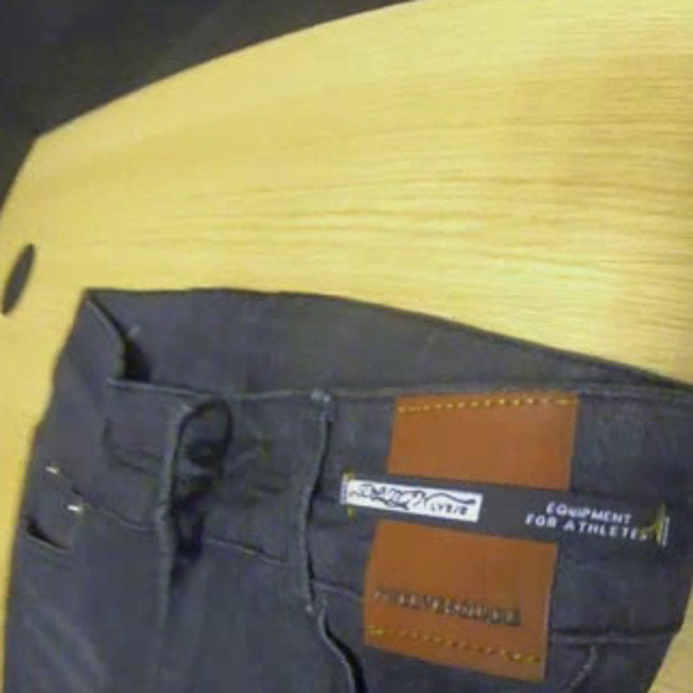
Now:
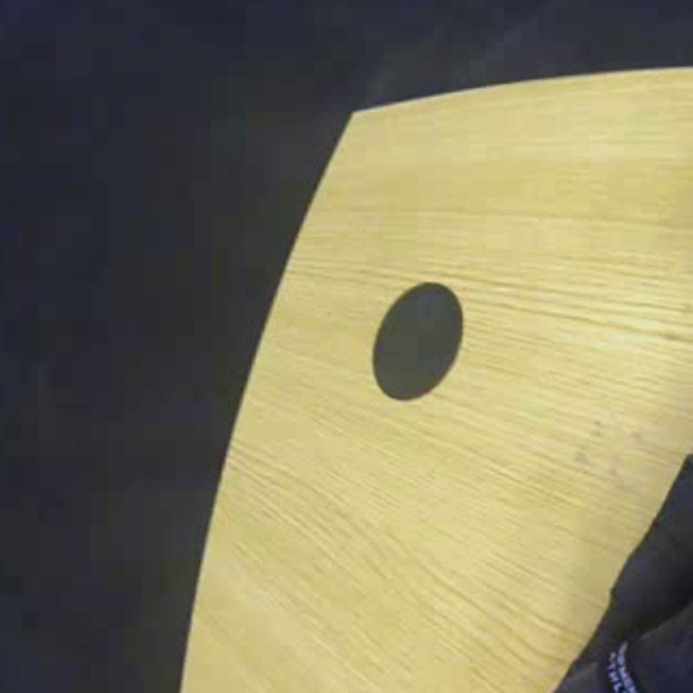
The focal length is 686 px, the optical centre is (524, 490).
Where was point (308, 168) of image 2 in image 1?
[3, 183]
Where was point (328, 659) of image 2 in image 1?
out of view
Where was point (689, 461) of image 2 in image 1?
[86, 295]
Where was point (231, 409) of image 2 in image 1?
out of view
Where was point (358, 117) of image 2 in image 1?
[39, 141]
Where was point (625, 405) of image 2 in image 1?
[74, 288]
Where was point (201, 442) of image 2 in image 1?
out of view
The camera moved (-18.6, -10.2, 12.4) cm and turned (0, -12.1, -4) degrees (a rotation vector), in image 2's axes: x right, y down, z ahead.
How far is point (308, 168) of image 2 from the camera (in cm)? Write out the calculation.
Same point in image 1: (3, 183)
Lens distortion: too large to triangulate
Estimated depth ≈ 31.5 cm
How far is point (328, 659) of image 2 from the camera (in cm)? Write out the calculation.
Same point in image 1: out of view, so can't triangulate
Estimated depth ≈ 27.8 cm
